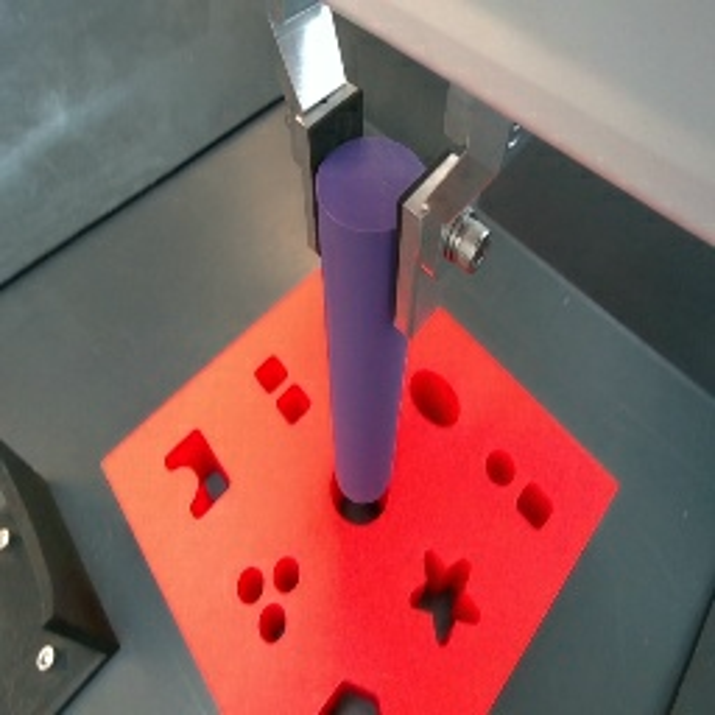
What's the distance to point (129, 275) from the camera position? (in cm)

40.9

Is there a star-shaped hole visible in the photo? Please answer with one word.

Yes

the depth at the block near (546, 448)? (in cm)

27.3

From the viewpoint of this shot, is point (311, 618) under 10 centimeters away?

No

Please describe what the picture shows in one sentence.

A gripper with two metal fingers holds a purple cylindrical rod upright at a round hole in a red board that has cut-outs of various shapes.

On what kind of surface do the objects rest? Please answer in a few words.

A flat, dark grey surface

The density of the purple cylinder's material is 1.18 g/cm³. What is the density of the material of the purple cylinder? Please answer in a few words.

1.18 g/cm³

